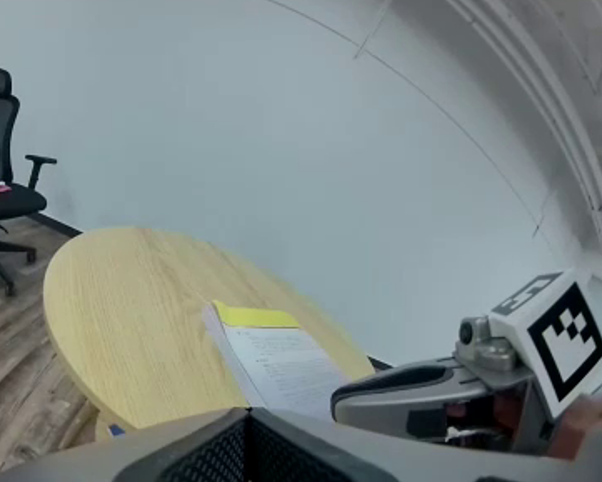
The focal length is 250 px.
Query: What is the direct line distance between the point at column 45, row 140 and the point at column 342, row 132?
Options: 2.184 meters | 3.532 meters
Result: 2.184 meters
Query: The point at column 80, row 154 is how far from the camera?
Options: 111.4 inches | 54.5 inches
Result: 54.5 inches
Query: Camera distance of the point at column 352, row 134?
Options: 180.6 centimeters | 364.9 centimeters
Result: 180.6 centimeters
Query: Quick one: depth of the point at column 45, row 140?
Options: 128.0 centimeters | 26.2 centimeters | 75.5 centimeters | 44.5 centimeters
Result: 128.0 centimeters
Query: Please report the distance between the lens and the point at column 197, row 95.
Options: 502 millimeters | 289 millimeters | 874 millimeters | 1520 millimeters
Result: 1520 millimeters
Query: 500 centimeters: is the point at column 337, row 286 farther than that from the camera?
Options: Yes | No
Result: No
